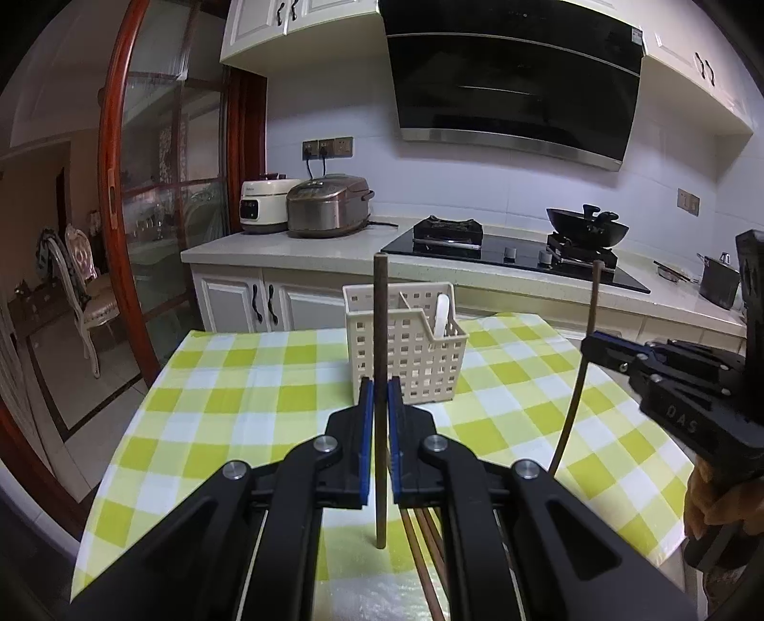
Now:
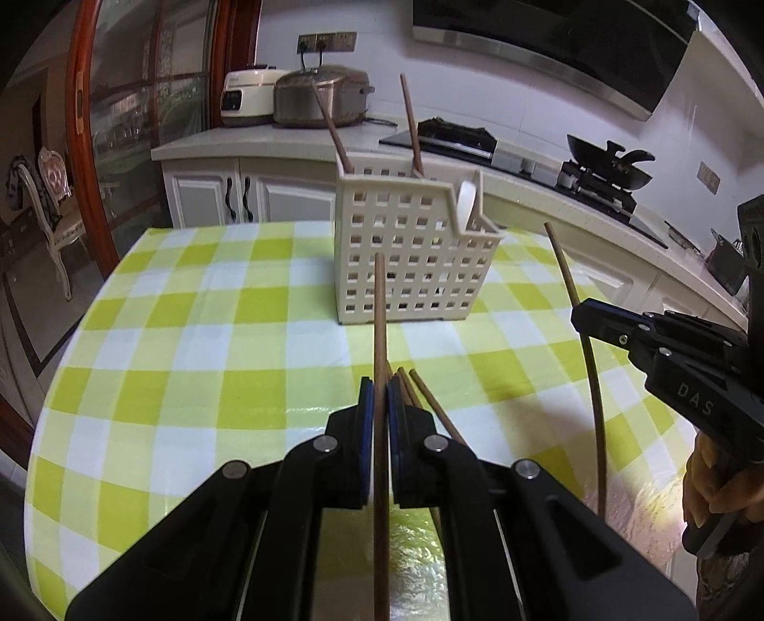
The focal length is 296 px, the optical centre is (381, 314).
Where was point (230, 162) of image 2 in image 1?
[254, 271]
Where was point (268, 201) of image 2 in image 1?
[290, 307]
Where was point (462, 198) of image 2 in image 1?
[440, 307]
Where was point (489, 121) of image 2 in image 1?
[479, 208]
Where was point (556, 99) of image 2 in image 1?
[535, 174]
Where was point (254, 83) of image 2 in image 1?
[268, 193]
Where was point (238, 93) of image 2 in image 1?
[254, 203]
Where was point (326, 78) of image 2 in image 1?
[330, 191]
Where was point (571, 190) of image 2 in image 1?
[551, 266]
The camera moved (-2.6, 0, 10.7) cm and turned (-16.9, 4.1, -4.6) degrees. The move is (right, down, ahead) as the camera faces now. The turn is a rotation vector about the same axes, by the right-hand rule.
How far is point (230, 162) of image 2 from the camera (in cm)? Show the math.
Match in image 1: (254, 271)
Lens distortion: too large to triangulate
Depth ≈ 63.8 cm
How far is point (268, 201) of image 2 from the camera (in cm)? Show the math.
Match in image 1: (290, 307)
Lens distortion: too large to triangulate
Depth ≈ 70.1 cm
